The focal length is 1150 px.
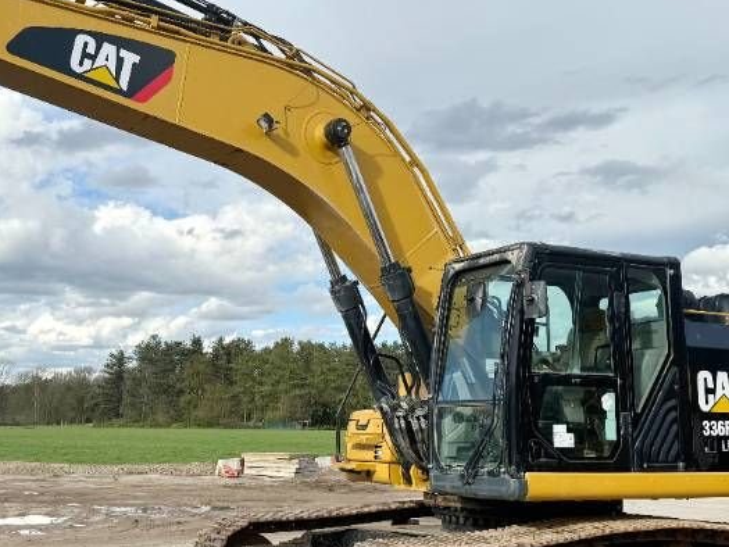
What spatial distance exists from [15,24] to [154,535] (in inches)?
440

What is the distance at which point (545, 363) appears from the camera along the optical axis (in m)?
8.22

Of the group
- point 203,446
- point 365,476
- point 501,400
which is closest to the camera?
point 501,400

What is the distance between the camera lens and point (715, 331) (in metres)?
9.41

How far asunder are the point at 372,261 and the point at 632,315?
6.75 feet

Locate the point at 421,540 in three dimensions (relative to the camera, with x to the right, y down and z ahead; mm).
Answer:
(392, 1870, 8102)

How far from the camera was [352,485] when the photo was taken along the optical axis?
3115 cm

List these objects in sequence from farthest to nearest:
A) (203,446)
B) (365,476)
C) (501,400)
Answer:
1. (203,446)
2. (365,476)
3. (501,400)

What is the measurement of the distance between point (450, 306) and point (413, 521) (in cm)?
264

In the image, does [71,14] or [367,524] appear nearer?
[71,14]

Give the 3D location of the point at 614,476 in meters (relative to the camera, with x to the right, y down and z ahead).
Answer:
(1.75, 1.44, 8.34)

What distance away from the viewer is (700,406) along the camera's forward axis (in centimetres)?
894

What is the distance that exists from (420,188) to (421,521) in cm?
327

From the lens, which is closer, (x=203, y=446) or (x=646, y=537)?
(x=646, y=537)

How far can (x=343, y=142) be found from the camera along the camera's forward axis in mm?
9193

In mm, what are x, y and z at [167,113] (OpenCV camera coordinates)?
(-1478, -1205, 8528)

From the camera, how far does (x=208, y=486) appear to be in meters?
29.2

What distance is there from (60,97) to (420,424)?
145 inches

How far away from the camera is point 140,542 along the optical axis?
54.3ft

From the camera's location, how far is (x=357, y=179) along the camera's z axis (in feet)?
30.3

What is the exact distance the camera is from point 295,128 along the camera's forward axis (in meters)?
9.14

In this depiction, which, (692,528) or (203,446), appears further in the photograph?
(203,446)

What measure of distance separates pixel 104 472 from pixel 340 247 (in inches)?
1074
